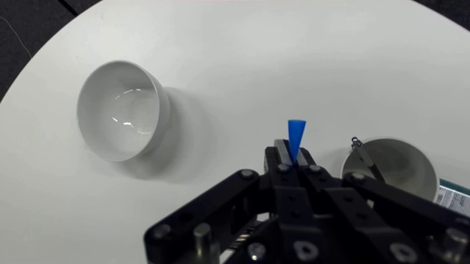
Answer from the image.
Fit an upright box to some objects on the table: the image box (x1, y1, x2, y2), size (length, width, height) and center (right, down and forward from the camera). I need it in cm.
1. white bowl: [77, 61, 170, 161], [15.3, 14.7, 8.3], [-16.6, -3.4, 41.4] cm

